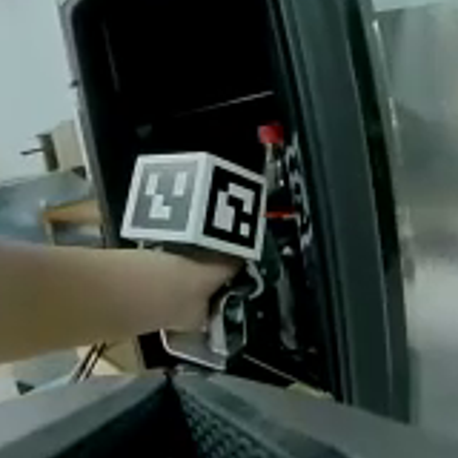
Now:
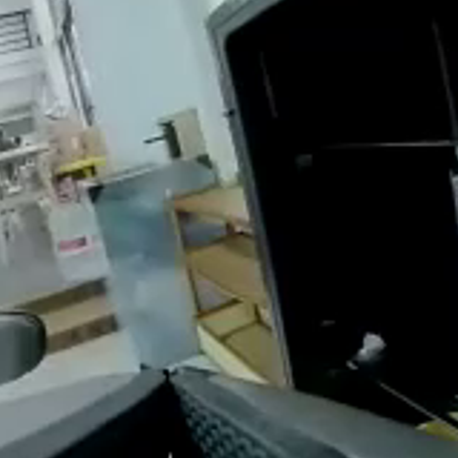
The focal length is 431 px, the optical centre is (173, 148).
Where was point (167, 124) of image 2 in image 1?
[45, 137]
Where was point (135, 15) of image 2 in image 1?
[20, 29]
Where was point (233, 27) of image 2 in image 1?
out of view
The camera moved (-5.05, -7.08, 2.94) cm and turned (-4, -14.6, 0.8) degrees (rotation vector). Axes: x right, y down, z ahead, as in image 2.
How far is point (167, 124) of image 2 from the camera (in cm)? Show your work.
Match in image 1: (45, 137)
Lens distortion: small
With the camera's turn undone = (45, 137) rotated by (4, 14.6, -0.8) degrees = (158, 109)
Disparity in y = 109 − 124 = -15 px
Pixels from centre = 109 − 148 = -39 px
Depth = (focal length × move down − pixels from centre × move ahead) / disparity = (431 × (-7.08) − (-39) × 2.94) / (-15) = (-3051.48 − (-114.66)) / (-15) = -2936.82 / (-15) = 195.8 cm
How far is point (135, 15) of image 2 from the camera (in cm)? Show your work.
Match in image 1: (20, 29)
Lens distortion: too large to triangulate
Depth ≈ 228.0 cm
